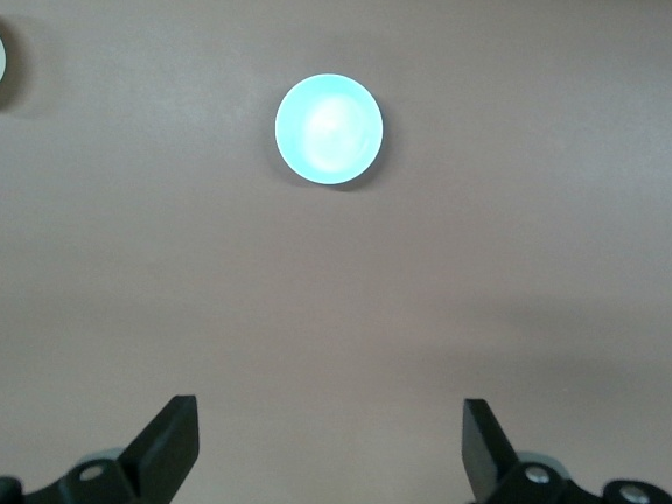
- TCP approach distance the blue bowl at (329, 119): 39.3 centimeters.
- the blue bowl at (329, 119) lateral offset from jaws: 2.7 centimeters left.
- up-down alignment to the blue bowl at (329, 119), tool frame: 16.3 centimeters up.
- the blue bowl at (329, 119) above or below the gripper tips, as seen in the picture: Above.
